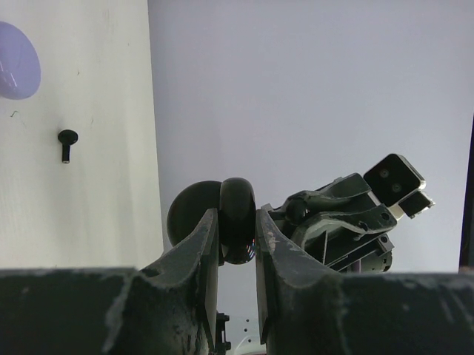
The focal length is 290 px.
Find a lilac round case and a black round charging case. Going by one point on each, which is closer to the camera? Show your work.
Lilac round case: at (15, 59), depth ≈ 19.0 cm
Black round charging case: at (237, 203), depth ≈ 14.3 cm
Compare the depths: 14.3 < 19.0
Closer to the camera: black round charging case
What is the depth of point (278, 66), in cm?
76.9
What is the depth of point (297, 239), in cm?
18.0
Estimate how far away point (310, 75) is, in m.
0.776
